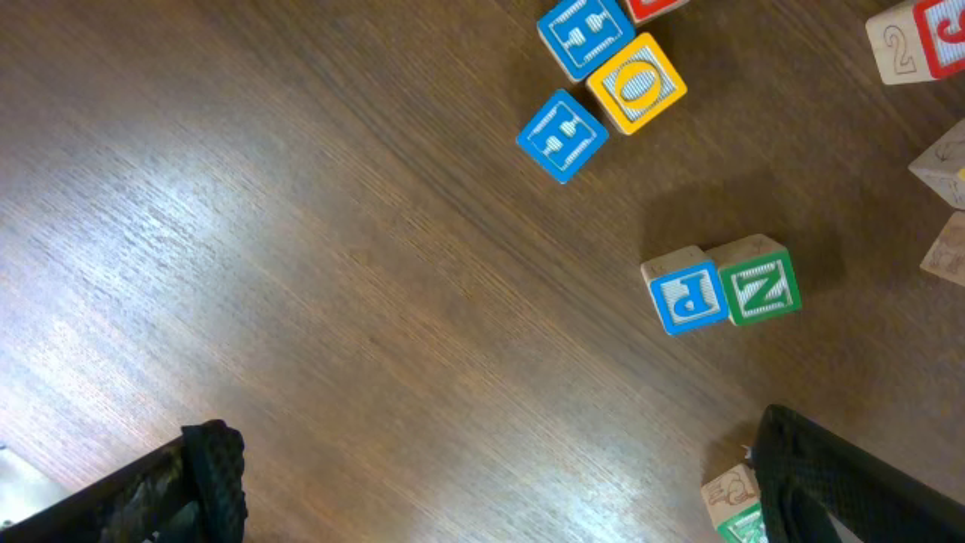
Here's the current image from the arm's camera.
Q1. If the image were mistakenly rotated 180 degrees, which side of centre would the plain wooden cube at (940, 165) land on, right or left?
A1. left

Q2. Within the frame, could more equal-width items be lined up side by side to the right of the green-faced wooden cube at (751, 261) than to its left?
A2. no

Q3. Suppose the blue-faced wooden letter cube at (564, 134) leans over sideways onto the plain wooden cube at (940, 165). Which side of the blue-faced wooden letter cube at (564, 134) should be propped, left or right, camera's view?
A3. right

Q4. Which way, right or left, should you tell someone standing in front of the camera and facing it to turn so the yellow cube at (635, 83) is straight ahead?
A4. left

